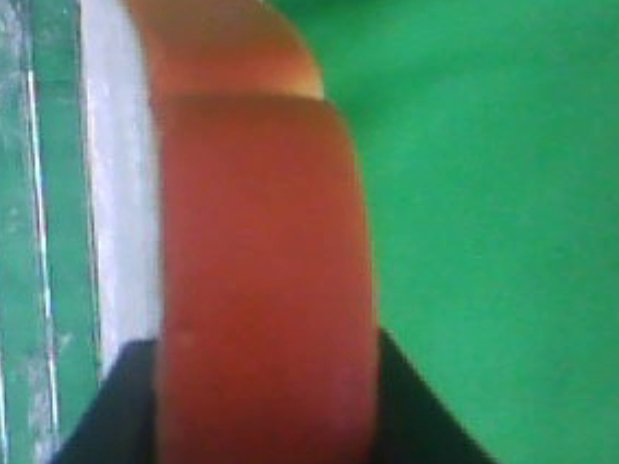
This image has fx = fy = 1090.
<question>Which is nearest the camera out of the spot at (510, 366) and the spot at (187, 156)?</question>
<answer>The spot at (187, 156).</answer>
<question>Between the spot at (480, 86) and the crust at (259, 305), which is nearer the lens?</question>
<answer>The crust at (259, 305).</answer>
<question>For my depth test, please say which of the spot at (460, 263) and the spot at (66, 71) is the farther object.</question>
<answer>The spot at (460, 263).</answer>
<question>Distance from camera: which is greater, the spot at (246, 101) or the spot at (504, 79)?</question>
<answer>The spot at (504, 79).</answer>
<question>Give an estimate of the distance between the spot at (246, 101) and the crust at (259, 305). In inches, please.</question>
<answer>About 0.8 inches.</answer>
